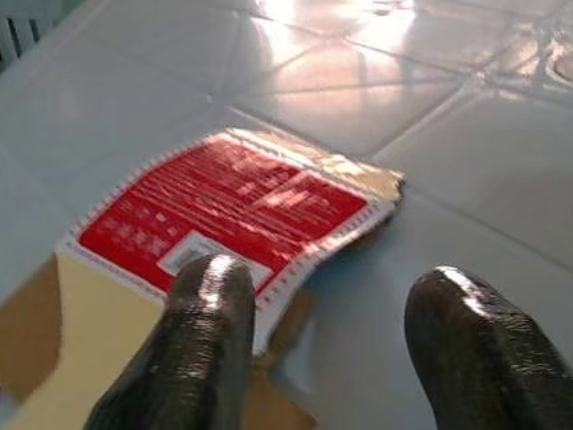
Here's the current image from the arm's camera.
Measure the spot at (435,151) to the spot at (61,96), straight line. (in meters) around 0.234 m
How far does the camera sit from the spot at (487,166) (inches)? around 8.6 in
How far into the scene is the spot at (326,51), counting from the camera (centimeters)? around 35.3 cm
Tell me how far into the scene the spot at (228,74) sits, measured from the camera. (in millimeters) around 336 mm
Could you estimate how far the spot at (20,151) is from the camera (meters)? around 0.279 m
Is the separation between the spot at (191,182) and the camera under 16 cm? no
